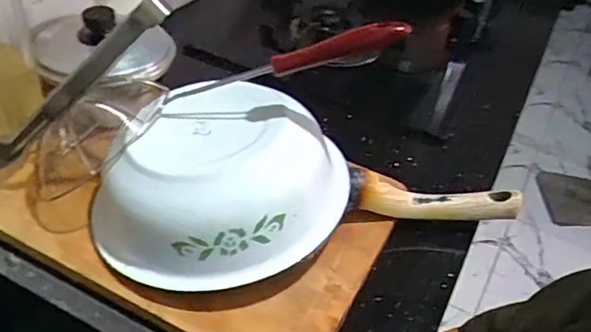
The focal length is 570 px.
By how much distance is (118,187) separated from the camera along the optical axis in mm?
517

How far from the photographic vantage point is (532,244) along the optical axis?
179.0 centimetres

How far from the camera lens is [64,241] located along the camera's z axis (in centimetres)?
56.4

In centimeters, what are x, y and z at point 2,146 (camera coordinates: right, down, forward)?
(-30.9, -2.1, 59.7)

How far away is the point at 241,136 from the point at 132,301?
18.3 cm

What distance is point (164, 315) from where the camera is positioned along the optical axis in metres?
0.513

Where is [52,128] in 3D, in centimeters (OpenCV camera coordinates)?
(-25.1, -3.9, 58.6)

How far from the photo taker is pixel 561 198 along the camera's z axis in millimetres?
2013

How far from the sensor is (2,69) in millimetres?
587

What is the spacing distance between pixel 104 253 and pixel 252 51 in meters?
0.643

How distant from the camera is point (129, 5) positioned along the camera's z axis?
33.32 inches

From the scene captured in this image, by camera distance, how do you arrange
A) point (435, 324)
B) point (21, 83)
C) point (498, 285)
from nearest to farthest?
point (435, 324) → point (21, 83) → point (498, 285)

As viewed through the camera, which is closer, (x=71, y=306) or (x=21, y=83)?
(x=71, y=306)

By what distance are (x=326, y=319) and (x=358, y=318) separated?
1.72 inches

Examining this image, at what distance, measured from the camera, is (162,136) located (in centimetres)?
54.6

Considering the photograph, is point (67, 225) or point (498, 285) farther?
point (498, 285)

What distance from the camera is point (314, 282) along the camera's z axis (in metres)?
0.555

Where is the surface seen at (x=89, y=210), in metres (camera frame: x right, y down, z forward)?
(-0.213, 0.045, 0.583)

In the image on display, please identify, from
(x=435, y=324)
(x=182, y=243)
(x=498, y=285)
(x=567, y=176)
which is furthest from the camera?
(x=567, y=176)

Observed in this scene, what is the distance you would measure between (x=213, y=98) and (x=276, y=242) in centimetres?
16.8

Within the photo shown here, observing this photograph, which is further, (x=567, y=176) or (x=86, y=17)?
(x=567, y=176)

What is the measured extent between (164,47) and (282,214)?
31.0 cm

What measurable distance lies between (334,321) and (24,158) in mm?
372
